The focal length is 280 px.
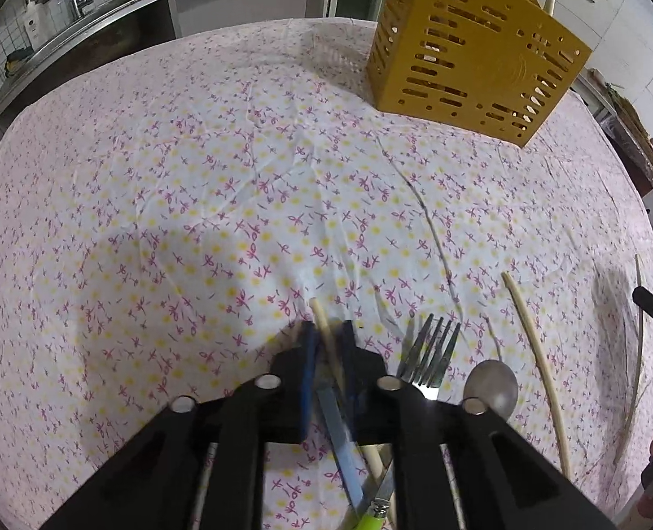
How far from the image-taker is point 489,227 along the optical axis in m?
0.16

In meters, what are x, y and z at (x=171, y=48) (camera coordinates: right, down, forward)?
(-0.175, -0.244, 0.202)

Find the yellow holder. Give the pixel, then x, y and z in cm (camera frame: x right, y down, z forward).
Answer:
(471, 53), at (9.8, -14.2, 12.5)

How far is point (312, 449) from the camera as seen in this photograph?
0.11m

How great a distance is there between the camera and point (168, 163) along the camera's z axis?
0.479 feet

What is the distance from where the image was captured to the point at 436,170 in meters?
0.17

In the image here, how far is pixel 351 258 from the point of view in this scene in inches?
5.47

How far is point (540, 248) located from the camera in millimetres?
159

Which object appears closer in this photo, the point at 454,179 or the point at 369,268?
the point at 369,268

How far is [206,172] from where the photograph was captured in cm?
14.6

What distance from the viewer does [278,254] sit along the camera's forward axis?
135mm

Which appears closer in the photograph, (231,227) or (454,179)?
(231,227)

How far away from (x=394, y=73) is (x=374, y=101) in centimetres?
3.5

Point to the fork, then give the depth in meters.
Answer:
[431, 351], 0.127 meters

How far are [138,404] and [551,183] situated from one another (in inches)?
13.68

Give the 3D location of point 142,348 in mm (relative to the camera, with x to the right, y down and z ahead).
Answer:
(-91, 42, 111)

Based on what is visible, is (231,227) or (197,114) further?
(197,114)

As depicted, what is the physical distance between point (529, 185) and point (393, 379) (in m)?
0.21

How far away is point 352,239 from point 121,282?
0.420 feet
